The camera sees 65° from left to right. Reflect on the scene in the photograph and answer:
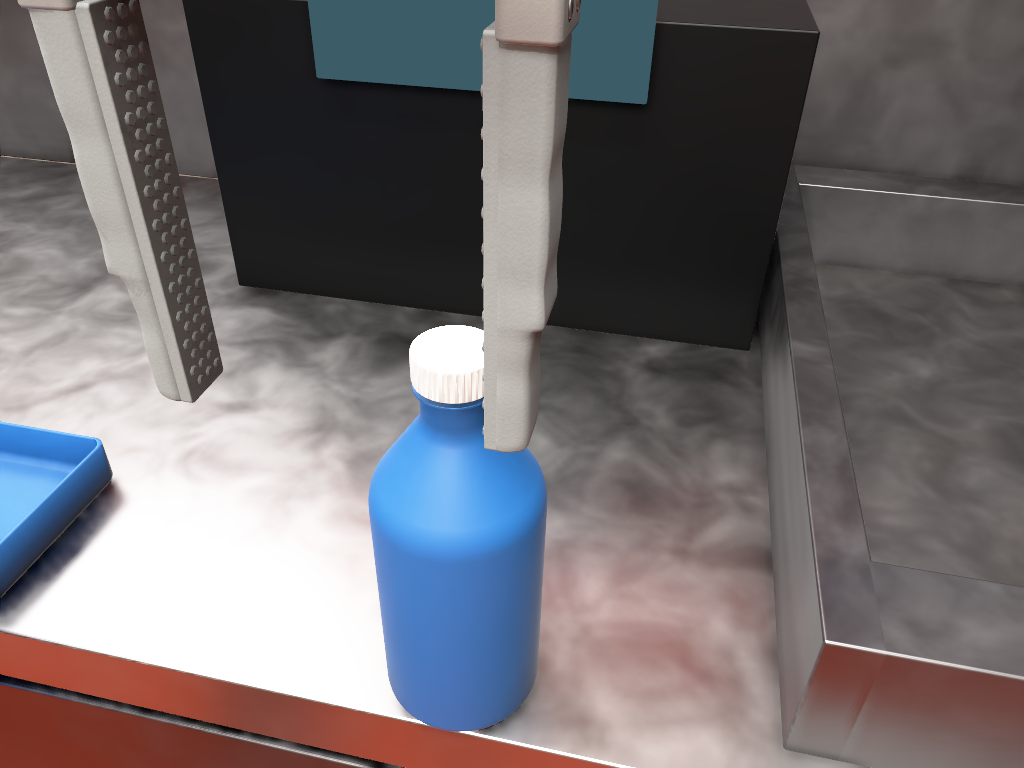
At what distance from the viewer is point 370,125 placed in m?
0.706

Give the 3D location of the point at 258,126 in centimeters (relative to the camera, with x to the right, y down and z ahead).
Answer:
(-23.1, -23.4, 73.0)

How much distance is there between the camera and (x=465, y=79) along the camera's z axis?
656mm

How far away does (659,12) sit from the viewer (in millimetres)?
637

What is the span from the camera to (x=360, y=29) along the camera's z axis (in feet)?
2.138

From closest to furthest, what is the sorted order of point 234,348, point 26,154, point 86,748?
1. point 86,748
2. point 234,348
3. point 26,154

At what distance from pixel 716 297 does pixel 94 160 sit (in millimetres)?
614

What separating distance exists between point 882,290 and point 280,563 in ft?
2.209

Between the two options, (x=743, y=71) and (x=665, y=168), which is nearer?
(x=743, y=71)

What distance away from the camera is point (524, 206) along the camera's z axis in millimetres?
164

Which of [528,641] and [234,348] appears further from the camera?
[234,348]

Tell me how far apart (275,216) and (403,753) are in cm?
52.1

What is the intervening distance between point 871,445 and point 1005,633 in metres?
0.272

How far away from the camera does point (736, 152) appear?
651 millimetres

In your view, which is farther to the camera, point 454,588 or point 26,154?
point 26,154

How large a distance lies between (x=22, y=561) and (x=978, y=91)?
0.948 meters

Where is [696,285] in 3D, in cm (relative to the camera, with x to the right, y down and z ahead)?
(16.6, -8.9, 72.4)

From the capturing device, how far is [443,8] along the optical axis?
62.8 centimetres

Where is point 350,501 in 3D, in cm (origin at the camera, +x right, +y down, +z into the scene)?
(-11.6, 8.4, 57.7)

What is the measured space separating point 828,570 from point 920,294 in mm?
547

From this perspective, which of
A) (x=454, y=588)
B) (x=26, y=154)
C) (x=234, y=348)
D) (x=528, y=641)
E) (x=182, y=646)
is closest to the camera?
(x=454, y=588)

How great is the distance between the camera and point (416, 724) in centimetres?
43.7

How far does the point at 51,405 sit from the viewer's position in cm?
66.4
